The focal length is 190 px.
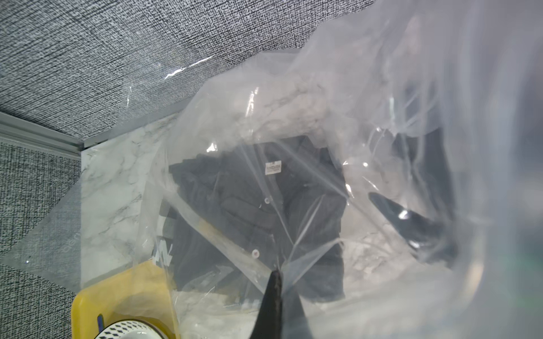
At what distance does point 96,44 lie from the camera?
0.324 m

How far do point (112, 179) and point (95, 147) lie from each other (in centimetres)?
10.5

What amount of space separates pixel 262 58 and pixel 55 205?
0.577 m

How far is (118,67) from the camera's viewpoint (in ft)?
1.205

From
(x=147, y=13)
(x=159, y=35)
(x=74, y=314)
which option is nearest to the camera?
(x=147, y=13)

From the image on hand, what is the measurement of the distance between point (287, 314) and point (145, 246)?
1.373 ft

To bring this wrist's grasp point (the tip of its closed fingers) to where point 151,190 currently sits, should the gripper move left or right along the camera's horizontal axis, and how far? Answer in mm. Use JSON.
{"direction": "left", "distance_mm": 265}

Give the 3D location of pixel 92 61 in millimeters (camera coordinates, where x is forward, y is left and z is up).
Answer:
(347, 339, 191)

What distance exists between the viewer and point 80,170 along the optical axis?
47.8 centimetres

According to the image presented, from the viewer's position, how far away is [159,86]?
423mm

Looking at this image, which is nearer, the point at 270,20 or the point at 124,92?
the point at 270,20

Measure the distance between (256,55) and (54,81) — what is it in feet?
1.286

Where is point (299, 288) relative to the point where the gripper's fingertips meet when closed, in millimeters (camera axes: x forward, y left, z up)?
(164, -30, -98)

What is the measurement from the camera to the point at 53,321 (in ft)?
1.280

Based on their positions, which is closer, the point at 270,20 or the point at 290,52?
the point at 270,20

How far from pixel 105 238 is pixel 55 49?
0.335m

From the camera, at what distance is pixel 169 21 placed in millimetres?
317

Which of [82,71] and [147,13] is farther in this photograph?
[82,71]

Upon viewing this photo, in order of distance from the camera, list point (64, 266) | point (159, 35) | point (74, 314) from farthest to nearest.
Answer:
point (64, 266), point (74, 314), point (159, 35)

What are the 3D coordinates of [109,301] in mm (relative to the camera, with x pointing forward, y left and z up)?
(367, 326, -235)

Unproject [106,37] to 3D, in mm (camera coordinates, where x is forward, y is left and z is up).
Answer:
(318, 288, 213)

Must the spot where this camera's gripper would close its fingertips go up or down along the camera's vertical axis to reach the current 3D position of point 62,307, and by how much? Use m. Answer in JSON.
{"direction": "down", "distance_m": 0.212}

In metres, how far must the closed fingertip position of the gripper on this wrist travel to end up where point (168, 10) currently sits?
0.401

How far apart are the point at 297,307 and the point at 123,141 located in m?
0.490

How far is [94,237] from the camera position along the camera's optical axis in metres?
0.406

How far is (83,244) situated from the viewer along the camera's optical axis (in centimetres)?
40.7

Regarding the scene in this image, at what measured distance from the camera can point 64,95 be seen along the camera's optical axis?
395 millimetres
